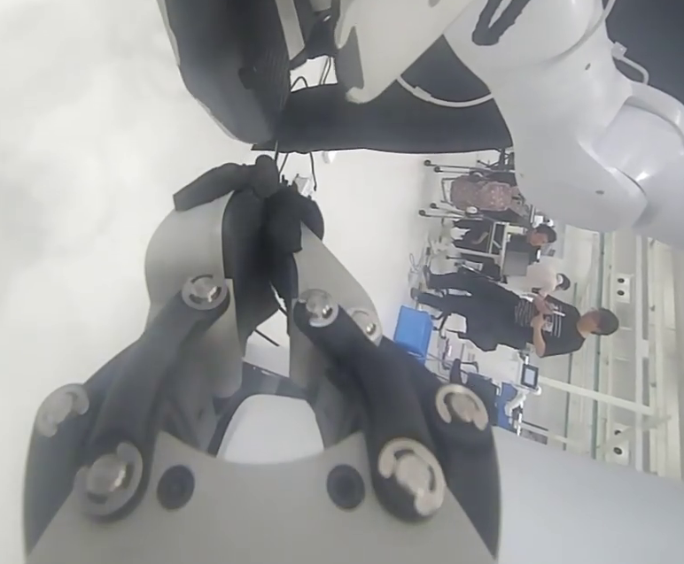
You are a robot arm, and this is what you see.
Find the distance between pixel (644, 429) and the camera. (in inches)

approx. 194 inches

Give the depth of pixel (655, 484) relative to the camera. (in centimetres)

approx. 32 centimetres

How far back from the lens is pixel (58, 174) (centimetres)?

approx. 20 centimetres

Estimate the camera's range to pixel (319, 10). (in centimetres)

approx. 13 centimetres

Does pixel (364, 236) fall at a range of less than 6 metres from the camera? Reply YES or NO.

YES

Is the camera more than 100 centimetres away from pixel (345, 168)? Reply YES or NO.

YES

